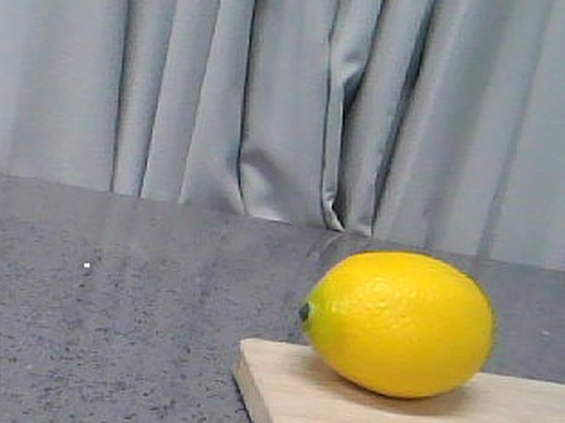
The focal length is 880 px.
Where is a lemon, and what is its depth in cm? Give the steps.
Location: (400, 323)
Opposite edges: (322, 278), (479, 367)
Size in the image = √((479 - 322)² + (367 - 278)²) = 180 px
Physical size ≈ 7.8 cm
Distance = focal length × physical size / size in the image = 880 × 7.8 / 180 = 38.1 cm
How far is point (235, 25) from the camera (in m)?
0.700
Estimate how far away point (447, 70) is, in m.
0.736
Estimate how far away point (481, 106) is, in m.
0.783
